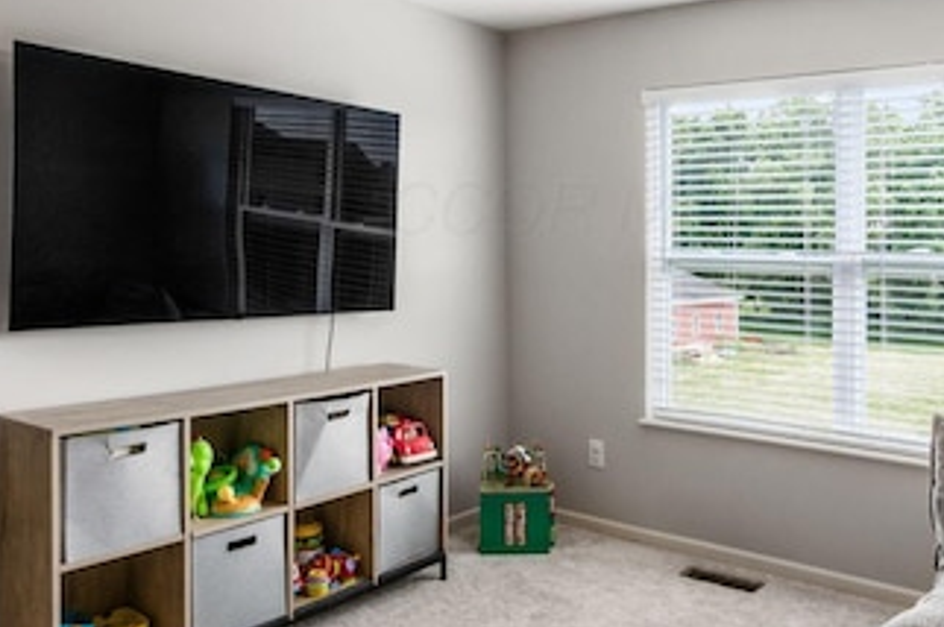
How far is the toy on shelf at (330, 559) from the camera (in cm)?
332.8
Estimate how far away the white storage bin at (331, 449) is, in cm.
326.6
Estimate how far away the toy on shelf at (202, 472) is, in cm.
295.1
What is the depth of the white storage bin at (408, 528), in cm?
353.9
